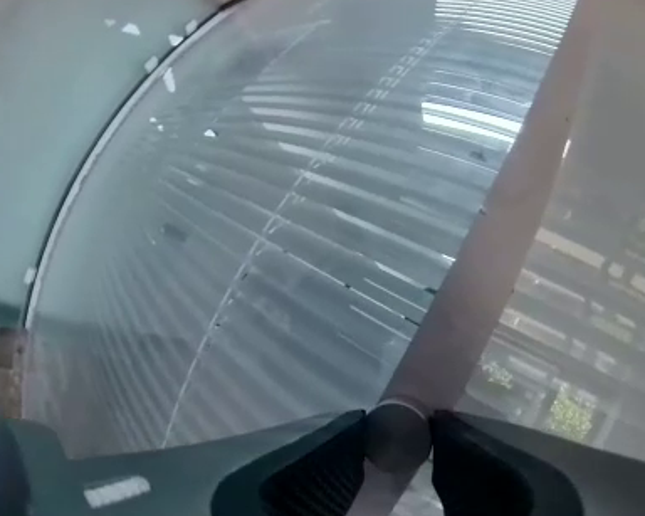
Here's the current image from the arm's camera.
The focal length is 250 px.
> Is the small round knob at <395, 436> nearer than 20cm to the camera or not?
yes
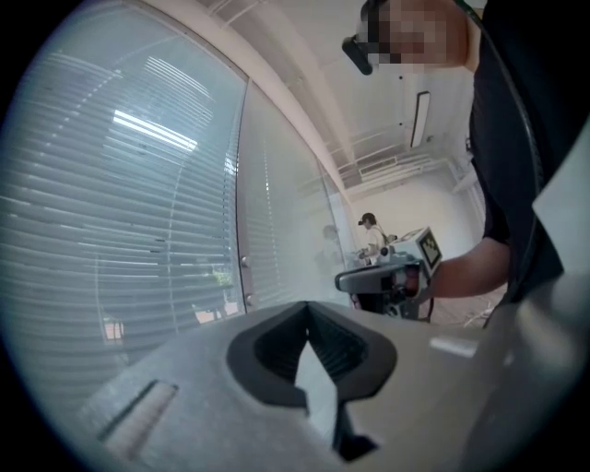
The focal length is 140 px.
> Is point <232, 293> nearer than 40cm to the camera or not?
yes
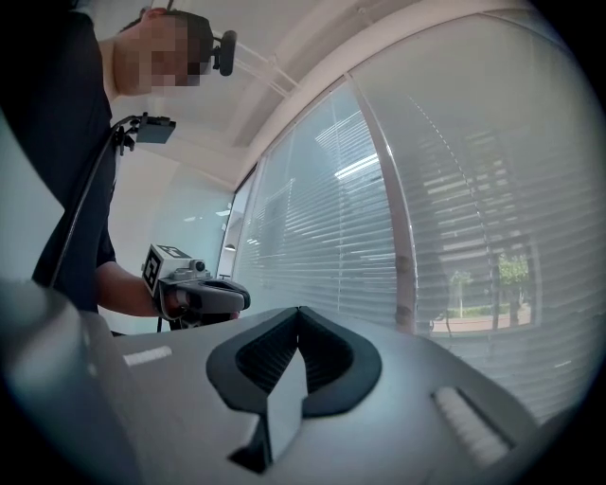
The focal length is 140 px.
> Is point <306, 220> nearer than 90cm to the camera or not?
yes
